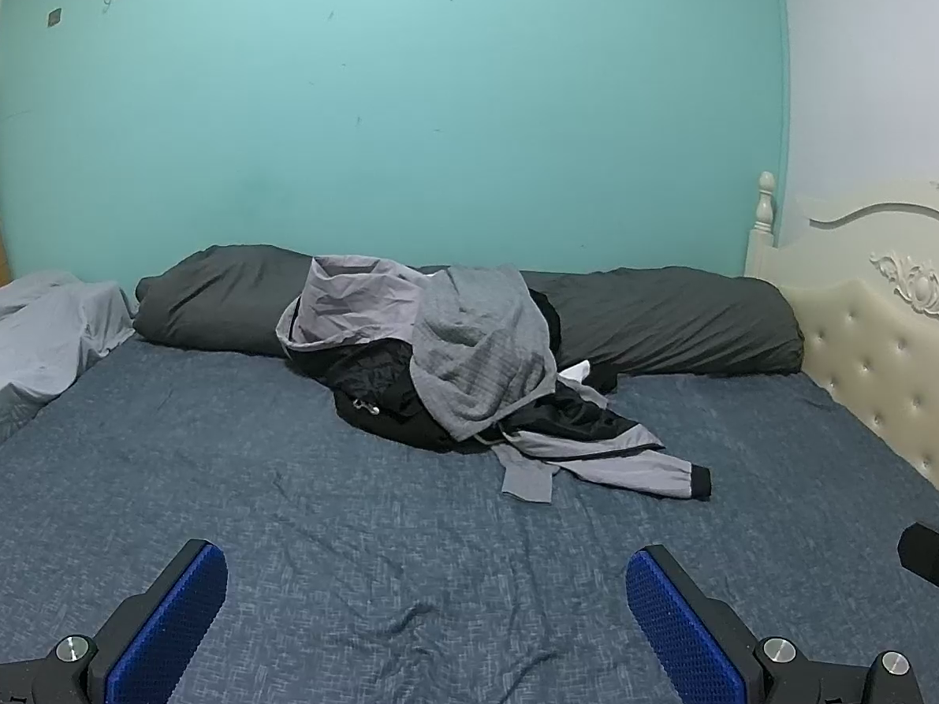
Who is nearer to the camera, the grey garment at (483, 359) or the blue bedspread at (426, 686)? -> the blue bedspread
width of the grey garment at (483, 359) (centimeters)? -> 24.1 centimeters
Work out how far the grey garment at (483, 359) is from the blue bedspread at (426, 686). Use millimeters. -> 476 millimeters
